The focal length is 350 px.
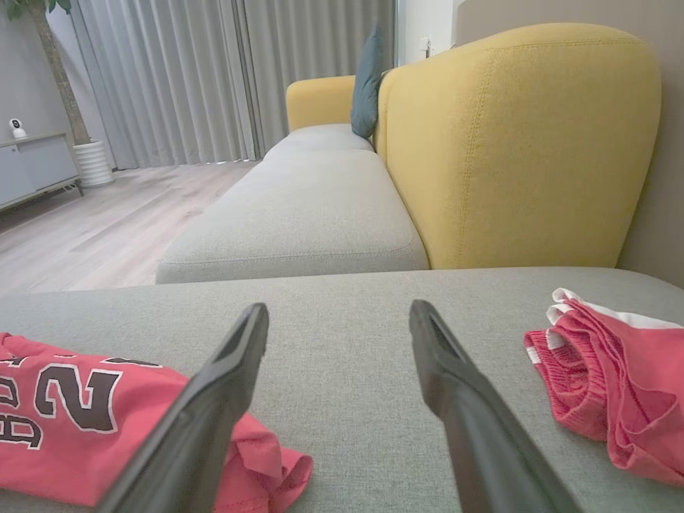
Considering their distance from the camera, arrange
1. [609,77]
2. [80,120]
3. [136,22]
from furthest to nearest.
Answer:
[136,22] > [80,120] > [609,77]

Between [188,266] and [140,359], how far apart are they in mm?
370

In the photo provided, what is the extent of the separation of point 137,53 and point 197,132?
33.98 inches

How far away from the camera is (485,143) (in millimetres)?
545

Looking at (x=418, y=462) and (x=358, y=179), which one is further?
(x=358, y=179)

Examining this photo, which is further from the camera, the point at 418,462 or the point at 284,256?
the point at 284,256

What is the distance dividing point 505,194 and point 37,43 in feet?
13.118

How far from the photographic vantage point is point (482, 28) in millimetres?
1332

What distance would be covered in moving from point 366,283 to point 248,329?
390 millimetres

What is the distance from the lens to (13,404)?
9.67 inches

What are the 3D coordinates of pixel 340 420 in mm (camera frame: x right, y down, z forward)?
(-1, 130, 267)

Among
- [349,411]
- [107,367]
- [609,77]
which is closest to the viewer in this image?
[107,367]

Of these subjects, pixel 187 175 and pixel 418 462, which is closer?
pixel 418 462

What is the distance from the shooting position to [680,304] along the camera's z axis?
41.9cm

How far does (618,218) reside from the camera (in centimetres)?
58.0

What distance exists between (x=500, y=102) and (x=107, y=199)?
2999 mm

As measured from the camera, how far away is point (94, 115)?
3.554 metres

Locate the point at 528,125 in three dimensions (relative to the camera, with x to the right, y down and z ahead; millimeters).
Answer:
(269, -189, 525)

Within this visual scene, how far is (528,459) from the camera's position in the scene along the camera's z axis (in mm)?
60

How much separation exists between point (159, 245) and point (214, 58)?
8.351ft

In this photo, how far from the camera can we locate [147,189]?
2.930m

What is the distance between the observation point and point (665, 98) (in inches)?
21.41

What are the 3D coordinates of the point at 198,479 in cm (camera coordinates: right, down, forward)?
(-2.6, 4.0, 5.9)
